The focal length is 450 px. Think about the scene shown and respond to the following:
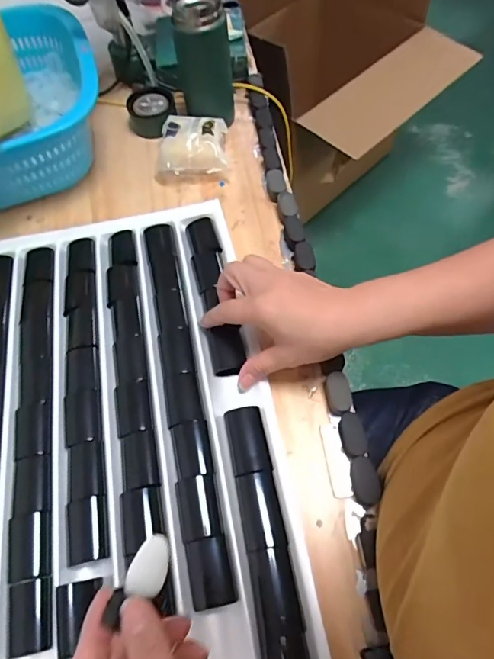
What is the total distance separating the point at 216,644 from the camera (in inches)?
12.96

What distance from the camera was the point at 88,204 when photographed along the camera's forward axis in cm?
55.9

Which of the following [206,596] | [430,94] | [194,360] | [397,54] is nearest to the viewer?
[206,596]

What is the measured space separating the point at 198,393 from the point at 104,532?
135 millimetres

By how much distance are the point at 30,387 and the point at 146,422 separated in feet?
0.387

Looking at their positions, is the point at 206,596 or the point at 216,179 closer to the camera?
the point at 206,596

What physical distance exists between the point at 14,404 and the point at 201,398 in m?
0.171

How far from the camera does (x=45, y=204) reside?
0.561m

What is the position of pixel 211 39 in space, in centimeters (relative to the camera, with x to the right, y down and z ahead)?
(-4.1, -33.7, 52.7)

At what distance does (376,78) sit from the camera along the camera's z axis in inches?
51.51

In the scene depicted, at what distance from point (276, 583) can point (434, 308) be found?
0.796ft

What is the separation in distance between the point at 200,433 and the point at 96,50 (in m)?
0.611

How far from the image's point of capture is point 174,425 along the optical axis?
39.6cm

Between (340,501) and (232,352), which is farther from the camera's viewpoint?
(232,352)

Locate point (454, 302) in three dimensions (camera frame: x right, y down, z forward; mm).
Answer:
(159, -21, 348)

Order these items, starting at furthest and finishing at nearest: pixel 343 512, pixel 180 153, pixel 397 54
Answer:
pixel 397 54 > pixel 180 153 > pixel 343 512

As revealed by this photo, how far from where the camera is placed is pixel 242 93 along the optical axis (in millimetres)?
636

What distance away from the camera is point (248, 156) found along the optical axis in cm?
58.8

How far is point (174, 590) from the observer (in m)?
0.337

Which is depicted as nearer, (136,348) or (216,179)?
(136,348)

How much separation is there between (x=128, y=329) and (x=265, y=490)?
201 millimetres

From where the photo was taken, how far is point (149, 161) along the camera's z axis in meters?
0.599

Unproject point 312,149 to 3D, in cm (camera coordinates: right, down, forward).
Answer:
(14.8, -40.4, 101.9)
